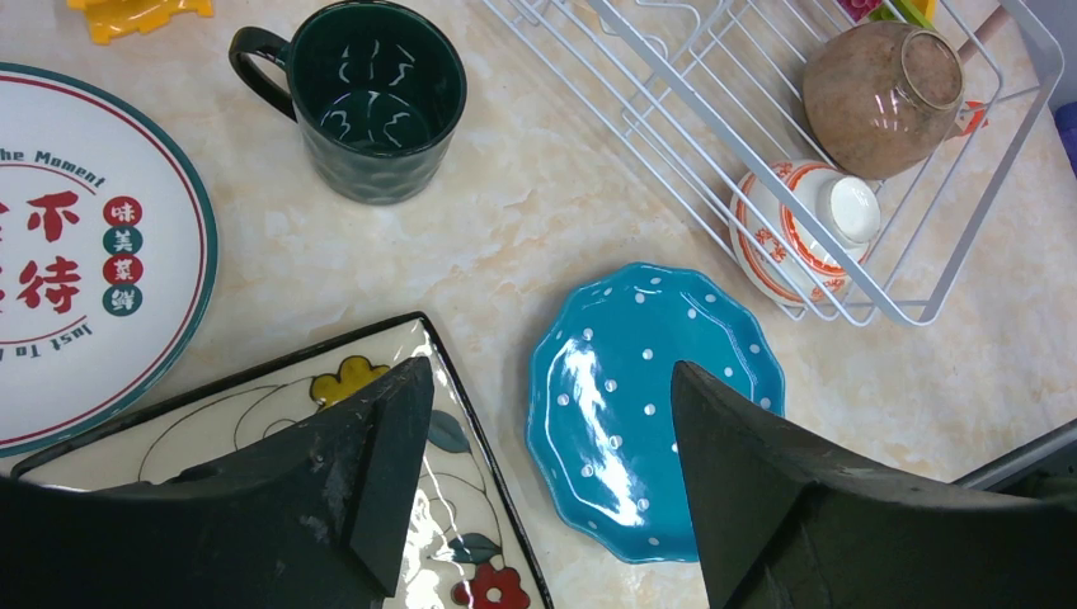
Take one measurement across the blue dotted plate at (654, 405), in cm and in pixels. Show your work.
Real span ~ 19.3 cm
Edges: (573, 526), (716, 285)
Span in pixels = sqrt((716 - 573)**2 + (526 - 285)**2) = 280 px
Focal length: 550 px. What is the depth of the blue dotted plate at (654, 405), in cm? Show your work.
Distance = focal length * real span / span in pixels = 550 * 19.3 / 280 = 37.9 cm
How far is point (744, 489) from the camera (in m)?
0.09
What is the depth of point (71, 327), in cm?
28.4
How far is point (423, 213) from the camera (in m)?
0.36
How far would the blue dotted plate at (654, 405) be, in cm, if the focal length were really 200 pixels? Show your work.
Distance = focal length * real span / span in pixels = 200 * 19.3 / 280 = 13.8 cm
